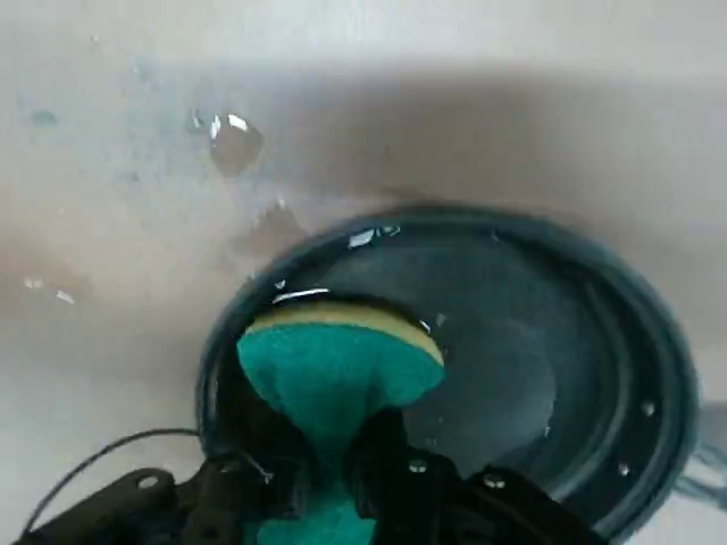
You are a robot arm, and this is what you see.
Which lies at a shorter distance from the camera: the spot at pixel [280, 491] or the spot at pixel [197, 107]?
spot at pixel [280, 491]
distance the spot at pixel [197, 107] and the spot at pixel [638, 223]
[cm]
14.4
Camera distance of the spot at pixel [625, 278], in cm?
12.4
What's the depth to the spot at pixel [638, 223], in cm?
13.9
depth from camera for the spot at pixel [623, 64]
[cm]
12.2
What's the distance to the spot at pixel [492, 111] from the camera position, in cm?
13.0
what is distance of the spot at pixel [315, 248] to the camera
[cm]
13.7
